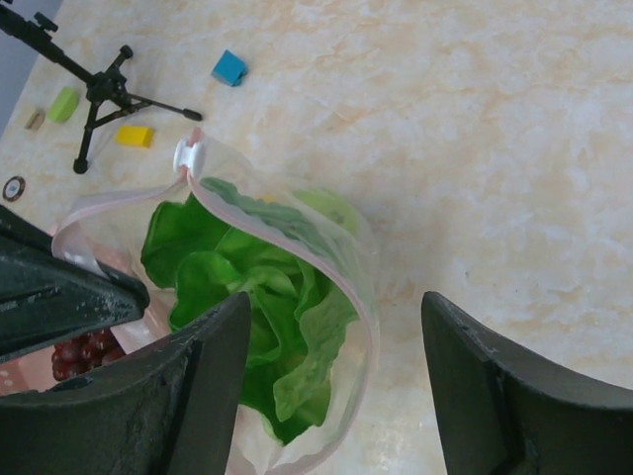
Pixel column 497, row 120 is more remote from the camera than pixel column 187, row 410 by 33.0 cm.
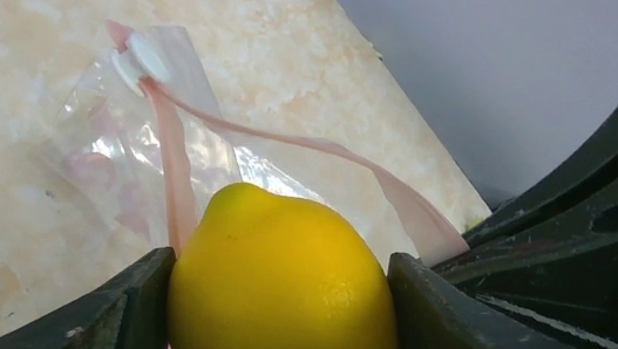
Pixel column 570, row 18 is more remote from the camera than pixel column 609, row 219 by 38.1 cm.
